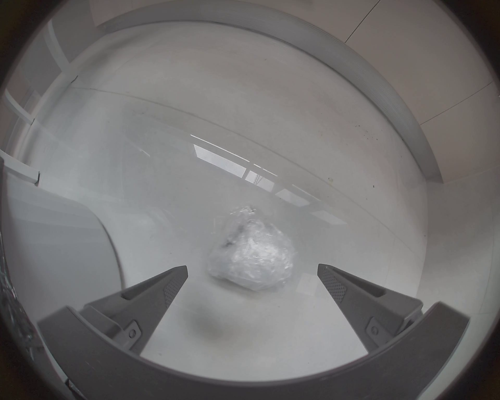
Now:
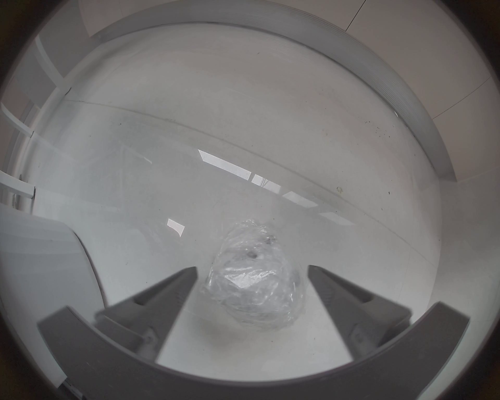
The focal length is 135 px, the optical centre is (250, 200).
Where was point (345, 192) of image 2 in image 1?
[335, 182]
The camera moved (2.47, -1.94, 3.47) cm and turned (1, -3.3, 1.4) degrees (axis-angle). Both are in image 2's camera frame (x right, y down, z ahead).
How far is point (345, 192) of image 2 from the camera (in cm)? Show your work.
Same point in image 1: (335, 182)
Lens distortion: too large to triangulate
Estimated depth: about 15.8 cm
